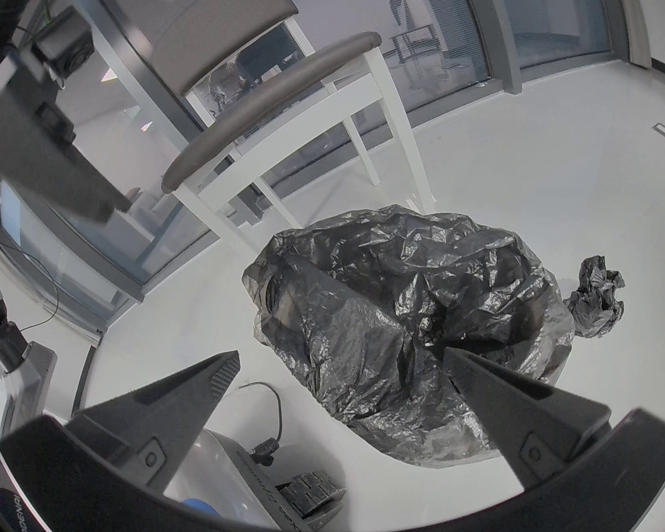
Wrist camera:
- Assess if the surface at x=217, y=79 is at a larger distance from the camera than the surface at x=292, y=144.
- Yep.
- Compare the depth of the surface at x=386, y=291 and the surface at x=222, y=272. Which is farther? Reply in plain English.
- My answer is the surface at x=222, y=272.
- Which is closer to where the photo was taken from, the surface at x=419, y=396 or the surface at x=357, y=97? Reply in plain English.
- That would be the surface at x=419, y=396.
